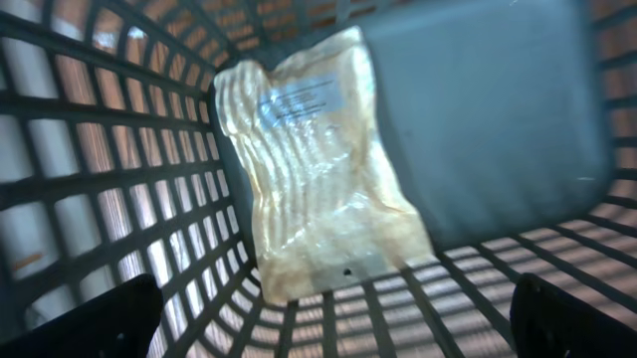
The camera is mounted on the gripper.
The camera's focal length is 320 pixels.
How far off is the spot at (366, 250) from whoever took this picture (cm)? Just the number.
29.7

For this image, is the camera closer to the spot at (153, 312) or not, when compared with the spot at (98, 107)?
Yes.

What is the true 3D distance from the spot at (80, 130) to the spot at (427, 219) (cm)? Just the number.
28.4

